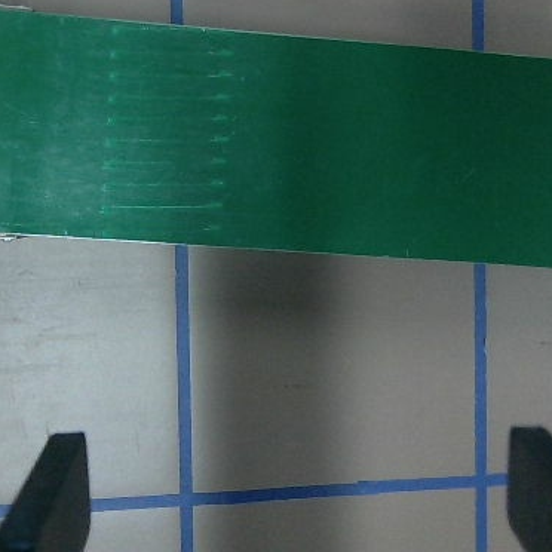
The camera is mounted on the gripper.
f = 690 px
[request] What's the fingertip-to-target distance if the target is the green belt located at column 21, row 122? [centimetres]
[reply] 35.4
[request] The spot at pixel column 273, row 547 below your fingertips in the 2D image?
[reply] yes
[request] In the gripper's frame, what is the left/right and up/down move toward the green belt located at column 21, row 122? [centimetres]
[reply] 15.8 left, then 7.6 up
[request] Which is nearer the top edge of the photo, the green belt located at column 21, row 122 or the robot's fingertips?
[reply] the green belt located at column 21, row 122
